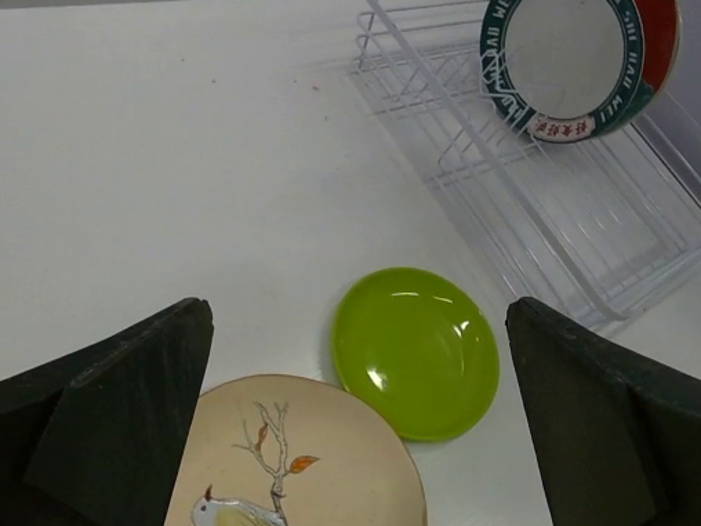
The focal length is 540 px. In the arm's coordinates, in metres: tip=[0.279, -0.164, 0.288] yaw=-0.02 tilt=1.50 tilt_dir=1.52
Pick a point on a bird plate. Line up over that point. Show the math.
Bird plate: pixel (279, 486)
Spot straight below the gripper: (242, 486)
Error right in the picture ≈ 0.025 m
Error up in the picture ≈ 0.001 m
Picture right, in the arm's axes = (cos(yaw), sin(yaw)) = (cos(-0.02), sin(-0.02)) = (1.000, -0.020)
Picture up, in the arm's axes = (-sin(yaw), cos(yaw)) = (0.020, 1.000)
Move = error right · picture right + error up · picture up = 0.025 · (1.000, -0.020) + 0.001 · (0.020, 1.000) = (0.025, 0.001) m
Target = tip + move = (0.279, -0.164) + (0.025, 0.001) = (0.304, -0.163) m
Distance to move = √(0.025² + 0.001²) = 0.025 m
Lined up already (within 0.02 m)? 0.025 ≥ 0.02, so no
